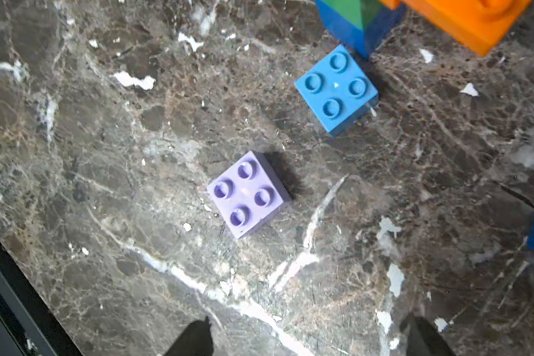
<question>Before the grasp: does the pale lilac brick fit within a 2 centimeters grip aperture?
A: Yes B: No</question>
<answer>B</answer>
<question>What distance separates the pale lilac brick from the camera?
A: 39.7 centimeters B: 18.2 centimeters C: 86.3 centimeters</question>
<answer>B</answer>
